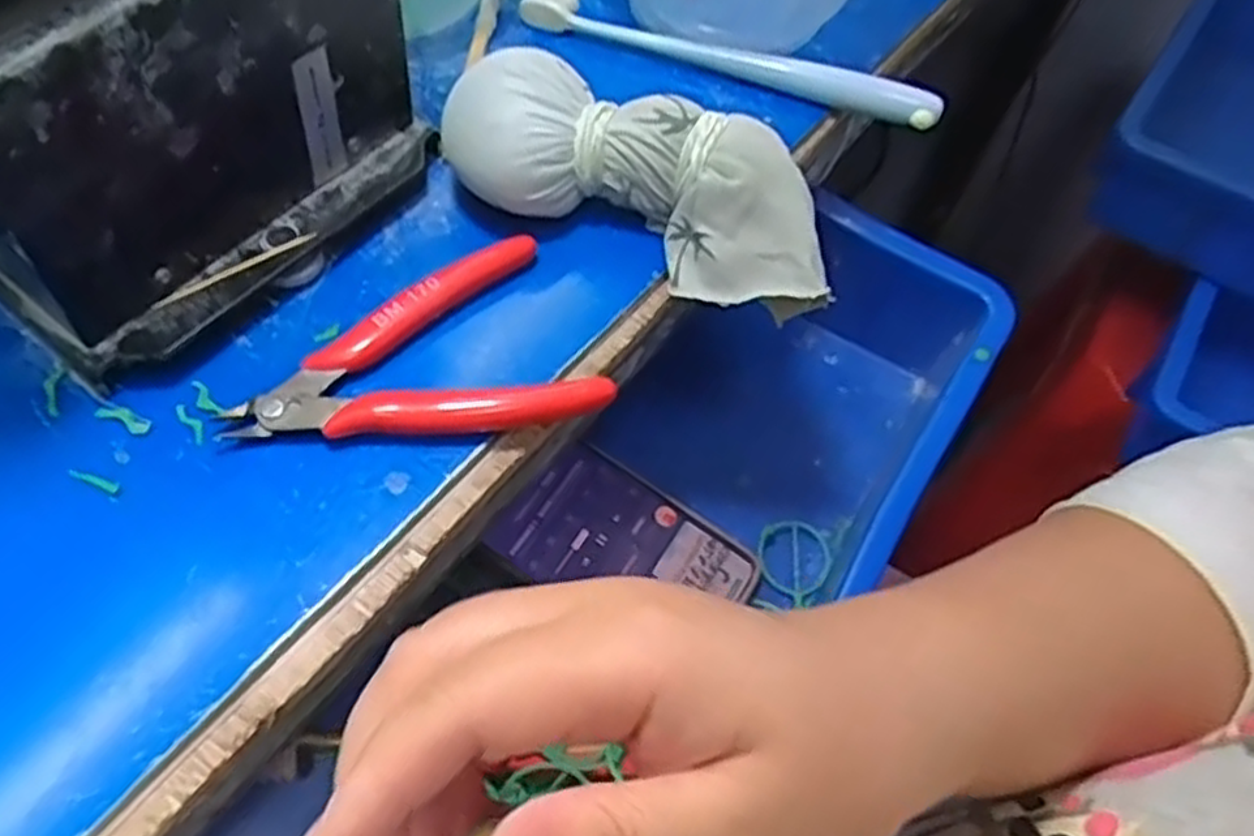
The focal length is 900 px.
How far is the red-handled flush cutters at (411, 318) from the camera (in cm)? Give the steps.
Edge pixels: (219, 416), (537, 247)
Physical span ≈ 12.2 cm
Span in pixels = √((537 − 219)² + (416 − 247)²) = 360 px
Distance from the camera = focal length × physical span ÷ span in pixels = 900 × 12.2 ÷ 360 = 30.5 cm
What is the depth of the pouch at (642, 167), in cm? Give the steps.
Edge pixels: (440, 122), (820, 243)
Physical span ≈ 14.4 cm
Span in pixels = √((820 − 440)² + (243 − 122)²) = 399 px
Distance from the camera = focal length × physical span ÷ span in pixels = 900 × 14.4 ÷ 399 = 32.5 cm
